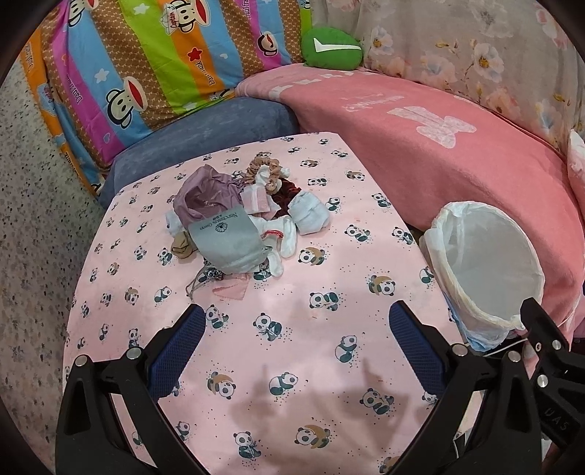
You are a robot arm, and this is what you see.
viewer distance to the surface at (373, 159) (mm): 547
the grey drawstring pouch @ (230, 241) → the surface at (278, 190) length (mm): 144
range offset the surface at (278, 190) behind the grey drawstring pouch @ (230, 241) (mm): 109
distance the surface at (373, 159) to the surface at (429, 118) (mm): 222
